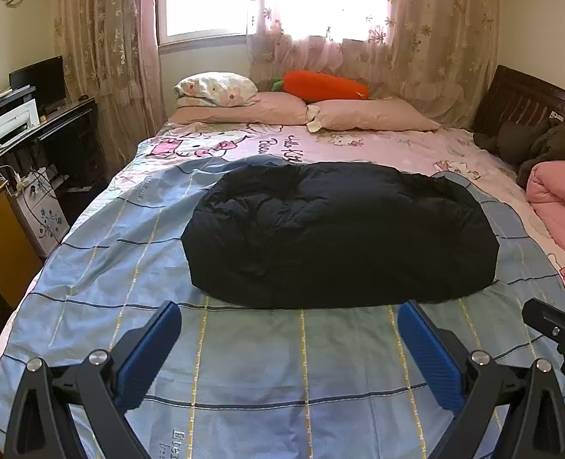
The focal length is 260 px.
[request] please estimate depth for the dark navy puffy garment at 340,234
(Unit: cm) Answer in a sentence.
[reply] The dark navy puffy garment at 340,234 sits 39.9 centimeters from the camera.
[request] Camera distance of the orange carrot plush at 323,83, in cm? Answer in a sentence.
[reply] The orange carrot plush at 323,83 sits 125.7 centimeters from the camera.
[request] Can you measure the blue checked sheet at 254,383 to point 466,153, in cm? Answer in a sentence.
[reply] The blue checked sheet at 254,383 and point 466,153 sit about 126.3 centimeters from each other.
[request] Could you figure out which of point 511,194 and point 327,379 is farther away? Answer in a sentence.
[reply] Of point 511,194 and point 327,379, the one with the larger depth is point 511,194.
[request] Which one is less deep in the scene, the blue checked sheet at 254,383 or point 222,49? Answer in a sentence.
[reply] Depth-wise, of the blue checked sheet at 254,383 and point 222,49, the nearer is the blue checked sheet at 254,383.
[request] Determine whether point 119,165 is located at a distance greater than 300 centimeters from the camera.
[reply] no
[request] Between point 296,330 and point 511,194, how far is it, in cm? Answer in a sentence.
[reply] Measured in 3D, the distance from point 511,194 to point 296,330 is 97.5 centimeters.
